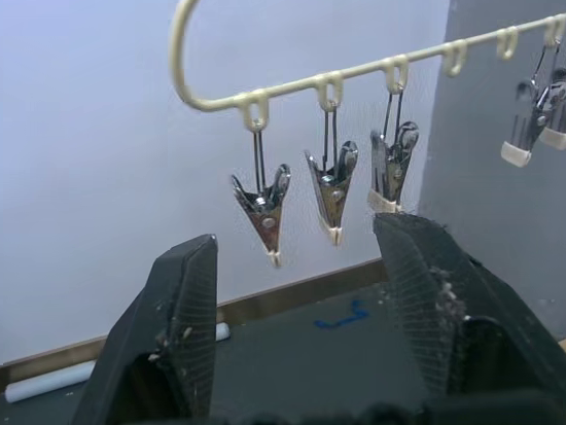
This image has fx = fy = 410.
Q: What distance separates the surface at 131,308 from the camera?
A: 2.9 inches
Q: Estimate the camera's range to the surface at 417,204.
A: 43.0 inches
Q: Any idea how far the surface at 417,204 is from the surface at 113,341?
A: 43.1 inches
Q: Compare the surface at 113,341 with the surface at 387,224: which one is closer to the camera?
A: The surface at 113,341
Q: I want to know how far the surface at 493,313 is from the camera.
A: 2.6 inches
